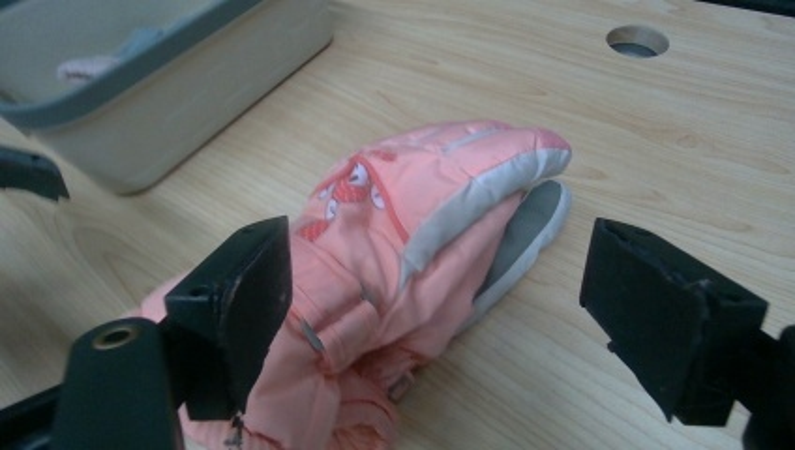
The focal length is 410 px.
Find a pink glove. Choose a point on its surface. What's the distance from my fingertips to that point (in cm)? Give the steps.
Where the fingertips would meet: pixel (428, 256), depth ≈ 11.2 cm
Pink glove: pixel (422, 224), depth ≈ 16.2 cm
Forward = object depth − fingertip depth = 16.2 − 11.2 = 5.0 cm
Right of the fingertips ≈ 0.2 cm
Down from the fingertips ≈ -0.9 cm
Total distance = √(forward² + right² + down²) = √(5.0² + 0.2² + (-0.9)²) = 5.1 cm
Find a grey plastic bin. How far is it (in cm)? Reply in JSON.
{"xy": [124, 122], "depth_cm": 26.1}
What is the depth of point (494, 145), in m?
0.180
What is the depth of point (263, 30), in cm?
31.4
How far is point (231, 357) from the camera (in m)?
0.069
